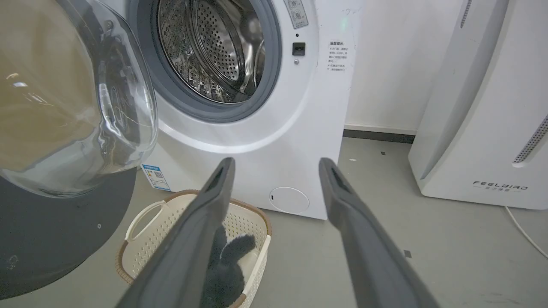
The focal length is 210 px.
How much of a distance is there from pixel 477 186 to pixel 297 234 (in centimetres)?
54.4

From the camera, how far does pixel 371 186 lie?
750 millimetres

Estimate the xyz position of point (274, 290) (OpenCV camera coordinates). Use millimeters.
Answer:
(2, 327, 497)

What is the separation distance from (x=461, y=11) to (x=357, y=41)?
1.490 feet

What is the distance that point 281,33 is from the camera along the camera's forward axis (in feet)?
1.213

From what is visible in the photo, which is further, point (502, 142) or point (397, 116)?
point (397, 116)

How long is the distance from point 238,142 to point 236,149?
1.9cm

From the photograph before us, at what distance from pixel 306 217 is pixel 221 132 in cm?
36.5

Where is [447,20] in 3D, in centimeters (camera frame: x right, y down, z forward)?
(56.1, -42.7, 65.8)

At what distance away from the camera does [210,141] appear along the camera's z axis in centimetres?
55.8

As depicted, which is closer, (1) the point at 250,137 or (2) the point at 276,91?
(2) the point at 276,91

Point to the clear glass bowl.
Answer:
[76, 98]

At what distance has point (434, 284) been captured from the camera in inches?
18.92

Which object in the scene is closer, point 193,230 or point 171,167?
point 193,230

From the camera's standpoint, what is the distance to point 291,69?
15.73 inches

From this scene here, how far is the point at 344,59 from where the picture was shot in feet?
1.143

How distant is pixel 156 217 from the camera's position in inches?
20.08

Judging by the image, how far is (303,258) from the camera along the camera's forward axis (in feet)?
1.819
